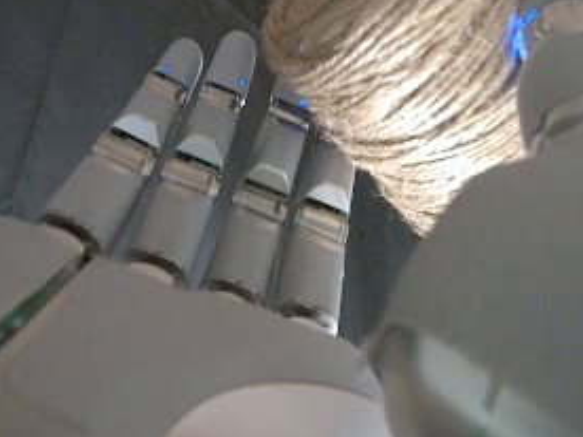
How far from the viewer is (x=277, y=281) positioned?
11.2cm

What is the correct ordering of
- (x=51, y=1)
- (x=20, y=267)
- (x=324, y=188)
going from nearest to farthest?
(x=20, y=267)
(x=324, y=188)
(x=51, y=1)

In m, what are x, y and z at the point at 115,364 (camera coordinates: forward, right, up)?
(0.061, -0.023, -0.017)

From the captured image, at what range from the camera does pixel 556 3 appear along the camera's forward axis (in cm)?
9.4

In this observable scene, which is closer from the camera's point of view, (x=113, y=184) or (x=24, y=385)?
(x=24, y=385)

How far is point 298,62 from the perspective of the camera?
0.113 metres

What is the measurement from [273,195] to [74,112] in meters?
0.398

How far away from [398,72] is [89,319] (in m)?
0.079

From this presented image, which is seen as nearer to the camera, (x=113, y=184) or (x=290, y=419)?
(x=290, y=419)

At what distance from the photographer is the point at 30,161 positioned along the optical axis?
0.429m

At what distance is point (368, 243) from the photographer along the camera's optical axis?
76.9 cm

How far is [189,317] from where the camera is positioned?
0.072m

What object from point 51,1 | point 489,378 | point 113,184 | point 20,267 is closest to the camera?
point 489,378

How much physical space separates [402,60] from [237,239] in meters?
0.054

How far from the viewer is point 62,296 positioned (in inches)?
2.65

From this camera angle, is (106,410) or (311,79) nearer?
(106,410)

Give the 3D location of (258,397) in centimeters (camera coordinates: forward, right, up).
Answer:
(6.4, -0.5, -2.2)

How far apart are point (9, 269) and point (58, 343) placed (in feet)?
0.048

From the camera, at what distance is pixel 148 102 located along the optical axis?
0.118m

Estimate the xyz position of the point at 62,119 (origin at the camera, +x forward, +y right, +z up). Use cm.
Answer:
(44.0, -22.6, 9.1)

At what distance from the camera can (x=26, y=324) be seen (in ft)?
0.201

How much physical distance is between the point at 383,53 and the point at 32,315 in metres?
0.084

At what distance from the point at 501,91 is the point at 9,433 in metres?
0.107
